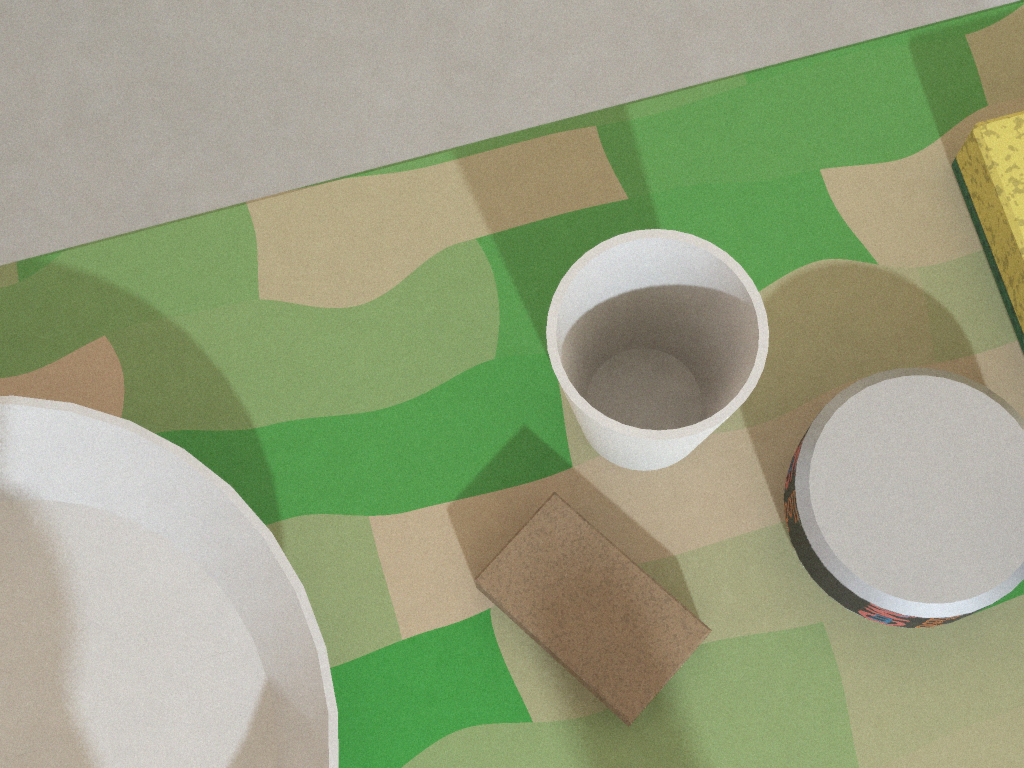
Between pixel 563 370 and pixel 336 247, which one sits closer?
pixel 563 370

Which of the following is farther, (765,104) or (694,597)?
(765,104)

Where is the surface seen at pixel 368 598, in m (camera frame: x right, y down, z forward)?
(-0.050, 0.075, 0.518)

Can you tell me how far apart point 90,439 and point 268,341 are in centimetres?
7.8

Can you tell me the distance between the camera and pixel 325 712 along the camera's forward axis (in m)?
0.465

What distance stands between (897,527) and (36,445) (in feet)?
0.958

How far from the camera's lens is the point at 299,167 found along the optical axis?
1.386 meters

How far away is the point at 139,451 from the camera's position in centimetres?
49.6

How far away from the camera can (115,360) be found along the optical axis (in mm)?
546

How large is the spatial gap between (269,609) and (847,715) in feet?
0.651

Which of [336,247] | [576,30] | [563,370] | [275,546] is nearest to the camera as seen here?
[563,370]

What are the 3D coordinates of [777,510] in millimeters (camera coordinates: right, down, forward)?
(94, 45, 522)

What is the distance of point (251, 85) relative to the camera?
1412 millimetres

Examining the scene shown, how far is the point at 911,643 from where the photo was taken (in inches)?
19.96

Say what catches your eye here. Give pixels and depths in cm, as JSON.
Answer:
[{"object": "box", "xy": [591, 608], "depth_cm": 49.4}, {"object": "can", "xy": [911, 498], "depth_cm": 48.6}]

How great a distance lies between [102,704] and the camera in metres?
0.507

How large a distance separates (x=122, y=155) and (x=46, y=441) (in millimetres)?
944

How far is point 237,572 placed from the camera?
503mm
